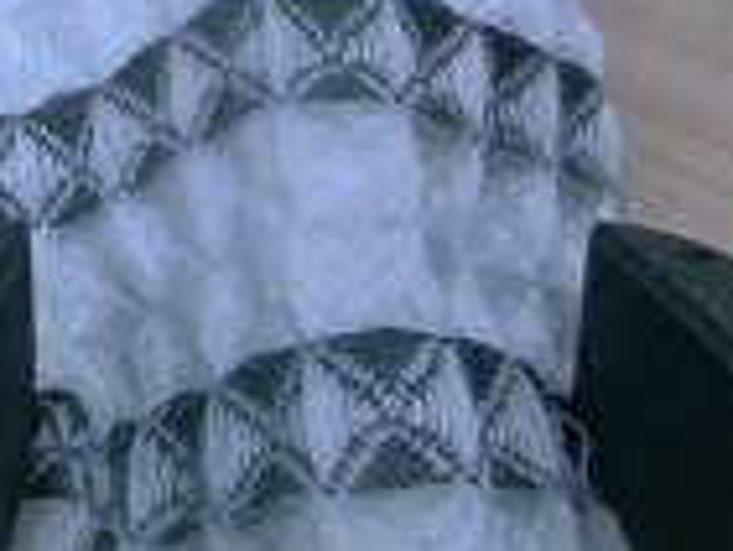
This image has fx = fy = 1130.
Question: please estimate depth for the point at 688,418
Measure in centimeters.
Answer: About 8.1 centimeters.

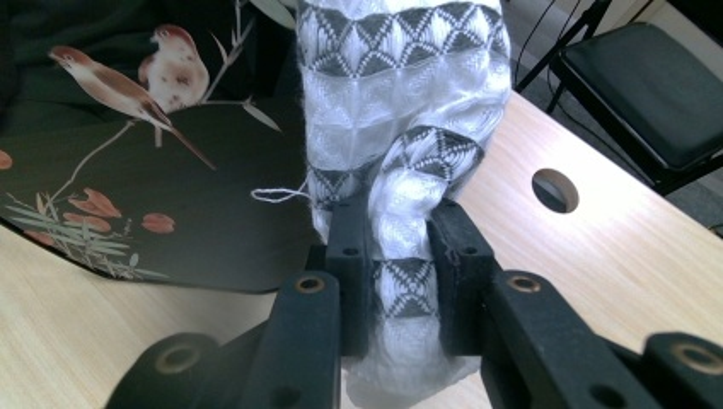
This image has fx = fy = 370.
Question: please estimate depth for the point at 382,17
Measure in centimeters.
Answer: About 8.7 centimeters.

